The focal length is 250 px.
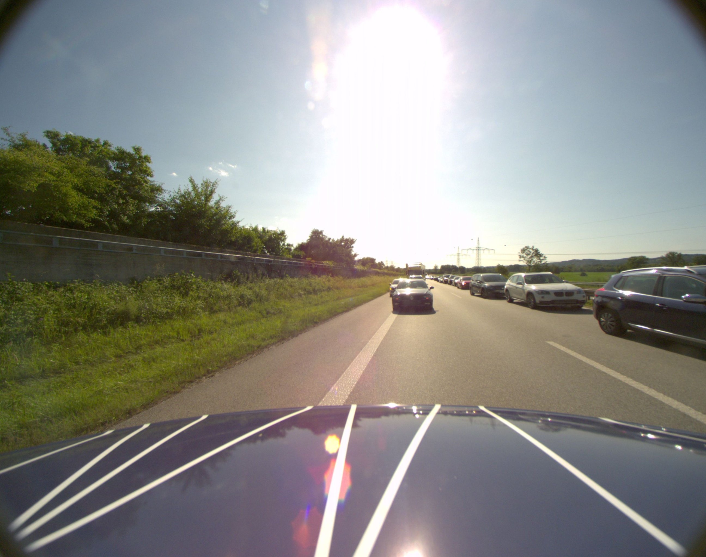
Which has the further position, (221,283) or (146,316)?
(221,283)

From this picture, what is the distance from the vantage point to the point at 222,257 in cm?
1089

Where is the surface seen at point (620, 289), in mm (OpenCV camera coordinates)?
(6150, 187, 5735)

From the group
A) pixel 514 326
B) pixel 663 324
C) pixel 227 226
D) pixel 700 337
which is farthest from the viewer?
pixel 227 226

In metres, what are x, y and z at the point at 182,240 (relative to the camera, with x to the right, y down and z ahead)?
(-7.57, -1.81, 10.89)

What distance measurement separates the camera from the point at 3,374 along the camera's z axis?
396 cm

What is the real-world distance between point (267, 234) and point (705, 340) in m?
18.7

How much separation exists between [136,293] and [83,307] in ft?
4.70

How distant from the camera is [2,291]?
5.03 metres

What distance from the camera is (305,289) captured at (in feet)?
54.0

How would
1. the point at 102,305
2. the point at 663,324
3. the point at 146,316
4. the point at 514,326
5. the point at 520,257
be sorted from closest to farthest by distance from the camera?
the point at 663,324 → the point at 102,305 → the point at 146,316 → the point at 514,326 → the point at 520,257

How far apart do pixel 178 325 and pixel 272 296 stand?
560 cm

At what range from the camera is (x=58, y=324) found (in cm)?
519

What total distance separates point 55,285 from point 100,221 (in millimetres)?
2710

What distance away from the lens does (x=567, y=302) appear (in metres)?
9.48

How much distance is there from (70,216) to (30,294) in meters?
2.03

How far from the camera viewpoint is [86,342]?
17.4ft

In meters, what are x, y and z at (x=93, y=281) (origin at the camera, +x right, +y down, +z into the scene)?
(-7.13, 0.01, 6.77)

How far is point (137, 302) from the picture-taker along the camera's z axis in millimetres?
7009

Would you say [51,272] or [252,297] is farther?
[252,297]

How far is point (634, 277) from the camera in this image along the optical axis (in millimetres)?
5647

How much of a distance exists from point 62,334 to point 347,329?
264 inches

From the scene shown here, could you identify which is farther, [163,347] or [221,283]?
[221,283]
